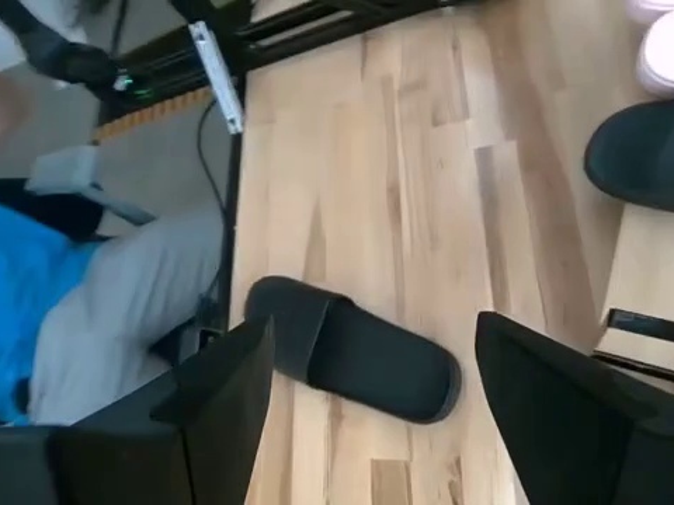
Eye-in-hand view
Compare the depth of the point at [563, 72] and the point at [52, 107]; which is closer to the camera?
the point at [563, 72]
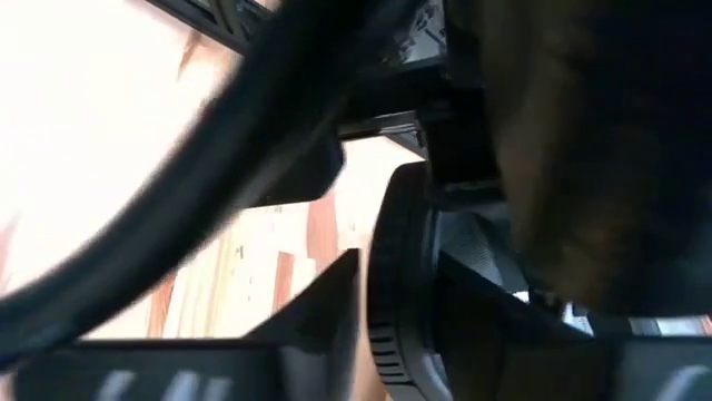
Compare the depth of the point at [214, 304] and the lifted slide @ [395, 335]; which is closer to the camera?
the lifted slide @ [395, 335]
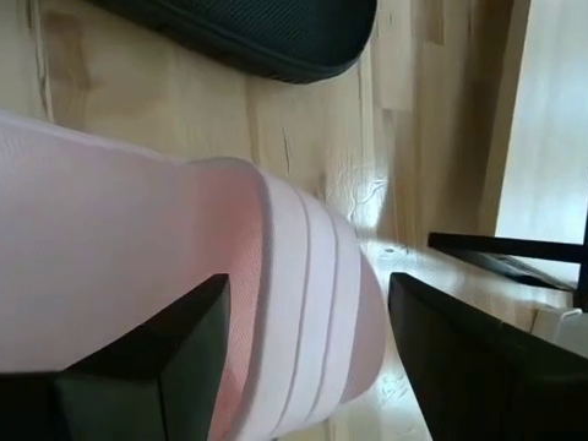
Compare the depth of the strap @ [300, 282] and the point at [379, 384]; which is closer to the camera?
the strap @ [300, 282]
